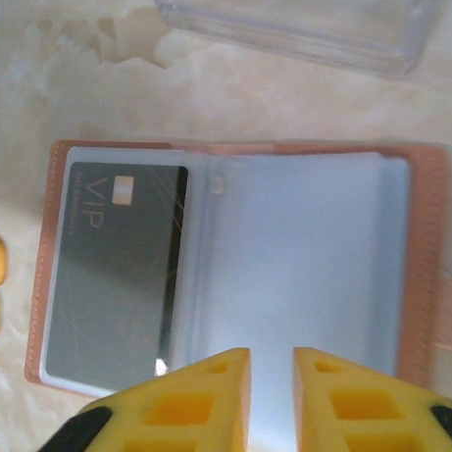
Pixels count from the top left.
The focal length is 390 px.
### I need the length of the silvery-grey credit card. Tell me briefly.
Tip to tip, the silvery-grey credit card measures about 8.6cm.

